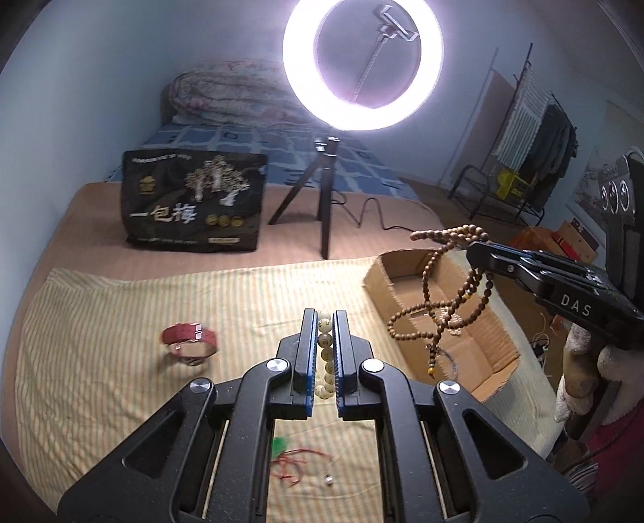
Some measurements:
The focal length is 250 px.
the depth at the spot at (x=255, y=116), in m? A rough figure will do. Roughly 0.95 meters.
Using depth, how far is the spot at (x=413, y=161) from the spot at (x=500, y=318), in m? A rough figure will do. Roughly 1.75 meters.
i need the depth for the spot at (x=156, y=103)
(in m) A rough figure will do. Roughly 0.70 meters.
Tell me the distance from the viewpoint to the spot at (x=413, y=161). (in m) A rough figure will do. Roughly 1.88 meters.
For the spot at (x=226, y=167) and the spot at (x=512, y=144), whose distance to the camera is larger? The spot at (x=512, y=144).
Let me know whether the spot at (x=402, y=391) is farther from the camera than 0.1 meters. No.
